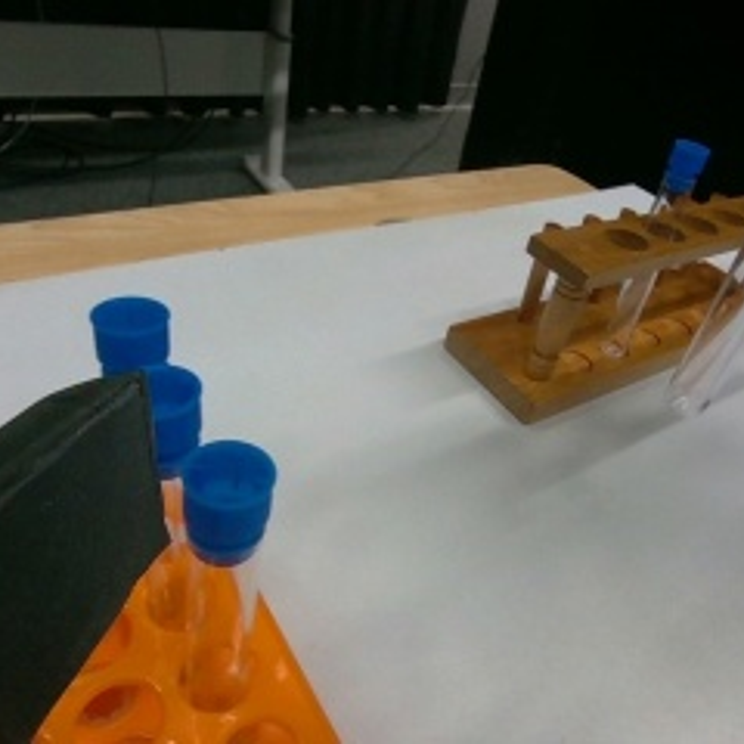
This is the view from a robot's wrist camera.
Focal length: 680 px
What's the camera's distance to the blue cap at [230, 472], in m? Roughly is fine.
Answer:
0.12 m.
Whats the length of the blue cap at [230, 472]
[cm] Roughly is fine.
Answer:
2 cm.
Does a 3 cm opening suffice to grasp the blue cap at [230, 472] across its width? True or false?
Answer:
True.
